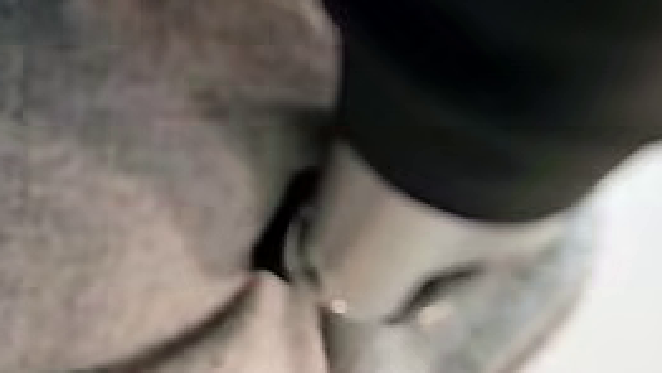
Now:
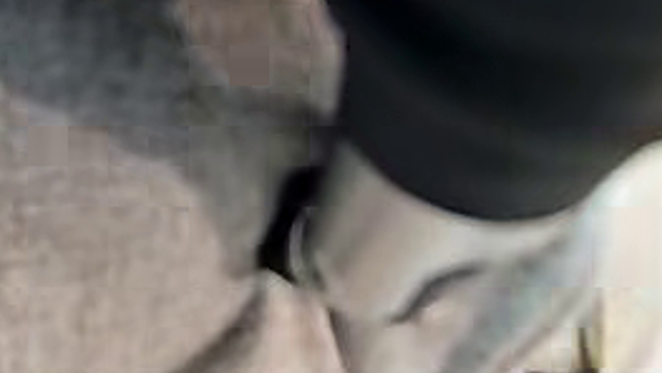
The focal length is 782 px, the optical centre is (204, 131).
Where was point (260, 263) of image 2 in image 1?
moved
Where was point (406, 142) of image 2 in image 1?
on the gripper
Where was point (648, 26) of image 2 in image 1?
on the gripper
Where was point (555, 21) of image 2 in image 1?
on the gripper
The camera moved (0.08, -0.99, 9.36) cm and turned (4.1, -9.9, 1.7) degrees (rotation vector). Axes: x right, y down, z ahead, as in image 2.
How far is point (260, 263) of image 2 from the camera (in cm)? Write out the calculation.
In image 1: it moved, so can't triangulate
Depth by eye ≈ 10.9 cm
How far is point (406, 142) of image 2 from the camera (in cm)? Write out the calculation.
In image 1: it moves with the camera, so can't triangulate
Depth by eye ≈ 7.7 cm
